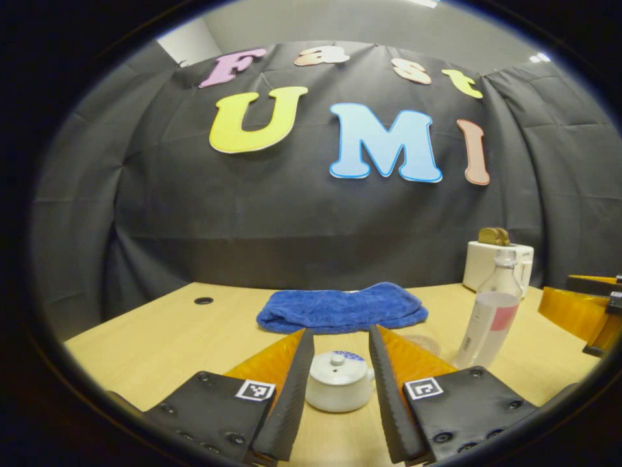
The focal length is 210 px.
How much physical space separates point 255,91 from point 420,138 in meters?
0.67

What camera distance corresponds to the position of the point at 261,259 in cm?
62.9

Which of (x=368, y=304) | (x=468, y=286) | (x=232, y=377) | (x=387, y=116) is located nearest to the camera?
(x=232, y=377)

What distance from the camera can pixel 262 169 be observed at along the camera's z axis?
61.1cm

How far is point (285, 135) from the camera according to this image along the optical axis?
1.945 ft

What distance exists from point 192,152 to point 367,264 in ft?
2.45

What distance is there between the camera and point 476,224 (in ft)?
1.74

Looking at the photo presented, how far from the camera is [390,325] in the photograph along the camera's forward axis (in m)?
0.35

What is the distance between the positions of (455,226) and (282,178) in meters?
0.57

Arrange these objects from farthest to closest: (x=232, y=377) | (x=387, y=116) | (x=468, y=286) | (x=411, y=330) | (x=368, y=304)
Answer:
(x=387, y=116), (x=468, y=286), (x=368, y=304), (x=411, y=330), (x=232, y=377)

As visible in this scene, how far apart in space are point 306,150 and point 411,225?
1.386ft

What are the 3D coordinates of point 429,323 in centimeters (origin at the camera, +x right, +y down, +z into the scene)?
(24.1, 21.5, 34.3)

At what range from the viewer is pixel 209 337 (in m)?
0.32

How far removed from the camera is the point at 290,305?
44.2cm

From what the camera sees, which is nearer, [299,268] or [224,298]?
[224,298]

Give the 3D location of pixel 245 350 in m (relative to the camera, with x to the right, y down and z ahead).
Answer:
(-0.119, 0.222, 0.289)

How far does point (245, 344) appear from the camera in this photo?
311 millimetres

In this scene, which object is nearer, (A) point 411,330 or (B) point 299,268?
(A) point 411,330

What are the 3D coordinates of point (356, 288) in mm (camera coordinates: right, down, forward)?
(142, 198, 625)

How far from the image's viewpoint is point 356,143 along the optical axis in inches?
23.28

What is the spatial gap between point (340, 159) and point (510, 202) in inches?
26.38

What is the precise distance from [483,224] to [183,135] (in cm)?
114.7

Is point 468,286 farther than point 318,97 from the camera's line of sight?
No
